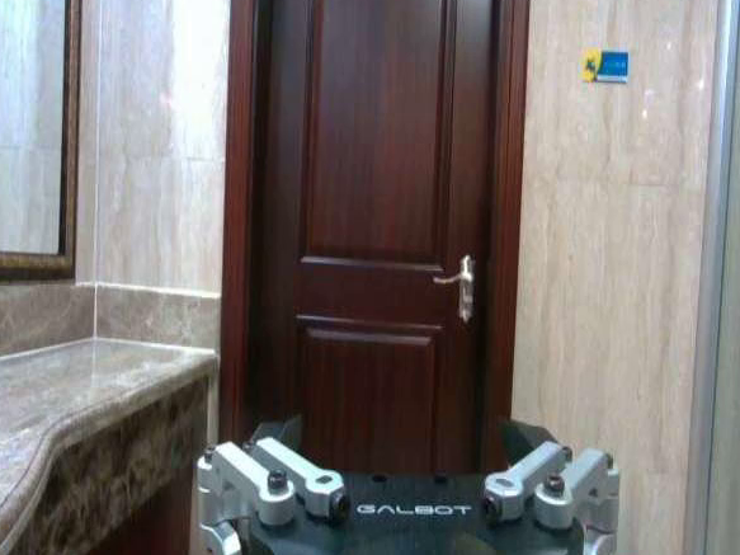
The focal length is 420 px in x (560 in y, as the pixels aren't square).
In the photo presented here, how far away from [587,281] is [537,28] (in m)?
0.56

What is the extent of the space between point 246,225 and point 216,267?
0.13 meters

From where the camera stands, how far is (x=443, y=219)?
1.28 m

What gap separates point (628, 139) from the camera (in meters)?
1.16

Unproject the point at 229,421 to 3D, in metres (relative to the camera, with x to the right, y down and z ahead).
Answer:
(-0.402, 0.309, 1.184)

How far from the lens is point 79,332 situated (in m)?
1.15

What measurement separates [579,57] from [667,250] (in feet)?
1.59

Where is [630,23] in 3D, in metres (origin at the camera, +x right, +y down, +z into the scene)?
(0.749, -0.547, 1.169)

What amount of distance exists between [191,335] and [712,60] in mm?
1603

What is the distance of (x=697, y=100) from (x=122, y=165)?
1669 millimetres

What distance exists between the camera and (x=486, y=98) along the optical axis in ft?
4.19

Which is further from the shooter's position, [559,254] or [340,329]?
[340,329]

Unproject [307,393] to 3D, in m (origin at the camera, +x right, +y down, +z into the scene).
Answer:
(-0.192, 0.271, 1.290)

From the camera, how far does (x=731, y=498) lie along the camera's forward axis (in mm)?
1119

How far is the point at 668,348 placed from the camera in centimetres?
114.5

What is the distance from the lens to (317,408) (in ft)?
4.23

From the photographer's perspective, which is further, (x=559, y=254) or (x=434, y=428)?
(x=434, y=428)

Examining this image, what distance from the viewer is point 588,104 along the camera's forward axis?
45.92 inches

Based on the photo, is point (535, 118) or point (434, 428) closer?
point (535, 118)

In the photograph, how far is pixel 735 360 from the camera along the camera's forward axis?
1.12 m

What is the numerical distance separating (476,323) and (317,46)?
0.82 meters
